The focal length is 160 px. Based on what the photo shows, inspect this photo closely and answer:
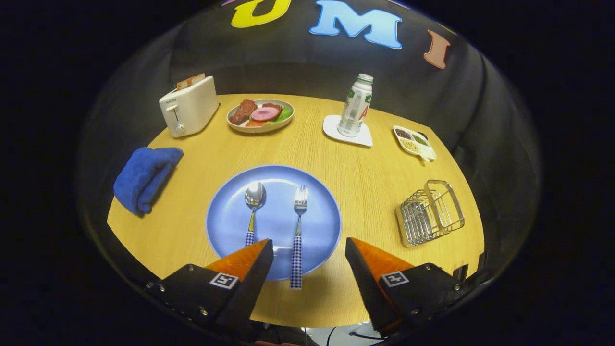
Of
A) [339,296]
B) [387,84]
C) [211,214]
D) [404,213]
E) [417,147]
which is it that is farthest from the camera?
[387,84]

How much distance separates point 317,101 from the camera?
0.571 metres

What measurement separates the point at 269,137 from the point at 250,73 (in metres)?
0.429

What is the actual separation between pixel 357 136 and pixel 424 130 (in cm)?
40.4

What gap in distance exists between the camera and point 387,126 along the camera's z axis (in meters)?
0.491

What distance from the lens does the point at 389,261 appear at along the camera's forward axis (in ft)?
0.294

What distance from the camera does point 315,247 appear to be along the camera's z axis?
0.201 meters

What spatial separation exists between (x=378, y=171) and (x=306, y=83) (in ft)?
1.612

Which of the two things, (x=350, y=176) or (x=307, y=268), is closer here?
(x=307, y=268)

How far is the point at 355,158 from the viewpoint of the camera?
1.158 ft

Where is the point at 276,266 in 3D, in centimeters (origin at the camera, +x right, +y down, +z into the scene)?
(-4.7, 13.6, 17.9)

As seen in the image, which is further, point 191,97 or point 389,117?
point 389,117

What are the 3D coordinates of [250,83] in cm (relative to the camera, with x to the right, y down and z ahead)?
(-26.8, -48.2, 53.2)

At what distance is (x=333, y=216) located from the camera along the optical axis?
0.235 m

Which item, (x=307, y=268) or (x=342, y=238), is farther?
(x=342, y=238)

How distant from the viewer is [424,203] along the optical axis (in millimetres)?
280

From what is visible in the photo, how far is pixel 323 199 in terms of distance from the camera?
0.852 ft

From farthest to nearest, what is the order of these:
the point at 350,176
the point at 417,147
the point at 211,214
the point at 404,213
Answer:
1. the point at 417,147
2. the point at 350,176
3. the point at 404,213
4. the point at 211,214

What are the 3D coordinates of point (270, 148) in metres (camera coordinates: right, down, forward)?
(-0.096, -0.083, 0.357)

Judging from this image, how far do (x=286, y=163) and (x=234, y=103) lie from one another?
0.454 metres

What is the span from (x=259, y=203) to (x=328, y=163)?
174 millimetres

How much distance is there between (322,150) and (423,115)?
0.580 meters

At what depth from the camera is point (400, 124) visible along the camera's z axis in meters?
0.522
